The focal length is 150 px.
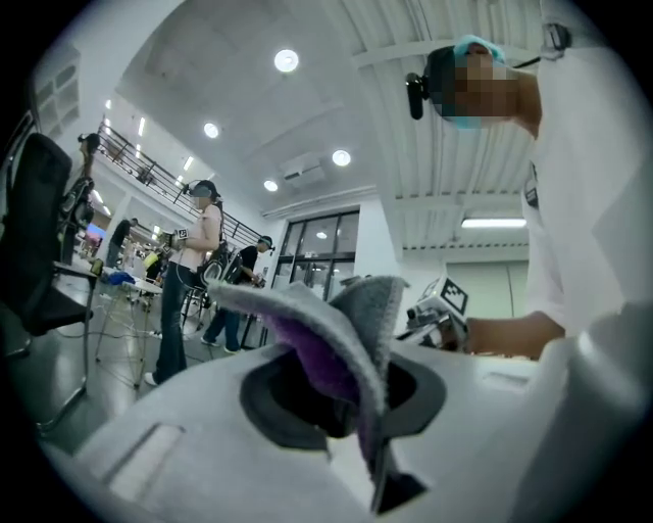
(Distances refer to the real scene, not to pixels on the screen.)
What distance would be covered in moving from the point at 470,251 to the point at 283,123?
647.3 cm

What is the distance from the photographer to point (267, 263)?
613.9cm

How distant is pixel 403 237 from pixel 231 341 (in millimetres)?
3854

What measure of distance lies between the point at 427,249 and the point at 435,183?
7.553 feet

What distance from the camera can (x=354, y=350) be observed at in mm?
69

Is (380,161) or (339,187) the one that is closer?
(380,161)

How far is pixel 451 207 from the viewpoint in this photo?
2024 millimetres

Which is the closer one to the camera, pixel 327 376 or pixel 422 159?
pixel 327 376

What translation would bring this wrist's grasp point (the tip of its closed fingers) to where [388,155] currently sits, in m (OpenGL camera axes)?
(0.629, 1.285, -1.484)

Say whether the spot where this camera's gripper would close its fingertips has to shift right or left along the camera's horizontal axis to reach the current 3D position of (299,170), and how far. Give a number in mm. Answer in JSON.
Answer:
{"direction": "left", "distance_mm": 1161}

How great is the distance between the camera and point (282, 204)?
6.719 metres

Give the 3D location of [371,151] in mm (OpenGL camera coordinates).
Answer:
(407, 1178, -1477)

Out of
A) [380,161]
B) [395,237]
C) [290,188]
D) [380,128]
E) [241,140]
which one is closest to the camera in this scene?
[380,128]

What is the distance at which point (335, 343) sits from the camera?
6.9 cm

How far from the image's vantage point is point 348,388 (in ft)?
0.238

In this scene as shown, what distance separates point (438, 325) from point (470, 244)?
4459mm

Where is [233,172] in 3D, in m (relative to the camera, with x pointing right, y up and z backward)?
(-4.266, 3.642, -5.303)

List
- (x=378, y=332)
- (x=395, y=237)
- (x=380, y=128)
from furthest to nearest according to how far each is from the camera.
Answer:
(x=395, y=237)
(x=380, y=128)
(x=378, y=332)

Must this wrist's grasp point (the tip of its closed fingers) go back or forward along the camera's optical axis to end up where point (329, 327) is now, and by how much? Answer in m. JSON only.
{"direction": "back", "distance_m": 0.040}

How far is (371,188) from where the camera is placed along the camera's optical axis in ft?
16.301

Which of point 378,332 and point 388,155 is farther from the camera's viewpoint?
point 388,155

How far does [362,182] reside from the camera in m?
5.200

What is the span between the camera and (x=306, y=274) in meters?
5.492

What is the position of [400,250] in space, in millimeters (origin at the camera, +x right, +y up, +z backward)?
(1590, 194, -3576)

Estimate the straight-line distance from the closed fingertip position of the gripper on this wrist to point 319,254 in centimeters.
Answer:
543.5

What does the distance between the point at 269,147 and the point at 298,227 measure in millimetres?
3378

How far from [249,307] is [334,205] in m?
5.994
